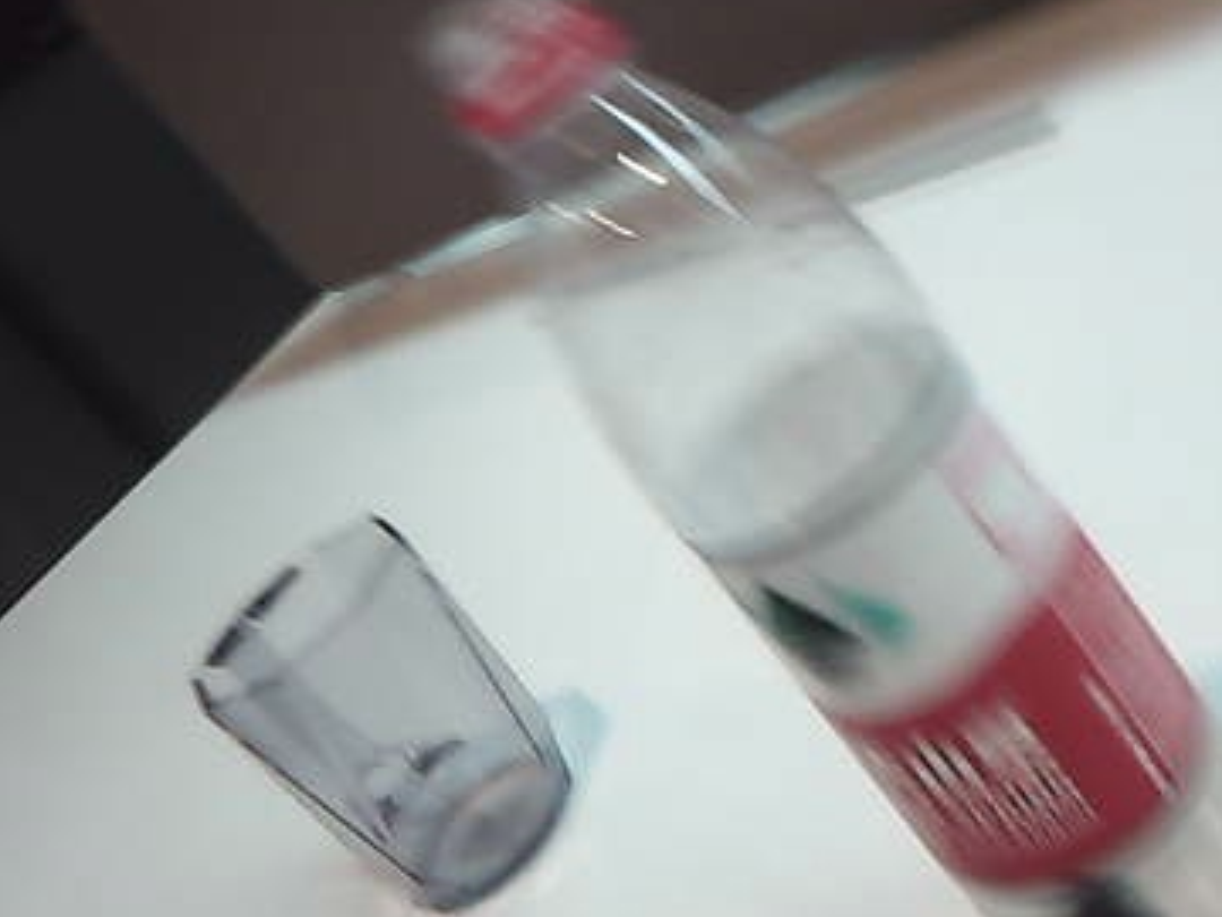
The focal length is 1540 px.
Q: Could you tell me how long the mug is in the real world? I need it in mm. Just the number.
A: 126
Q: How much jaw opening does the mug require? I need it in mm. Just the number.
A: 72
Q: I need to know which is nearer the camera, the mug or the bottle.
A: bottle
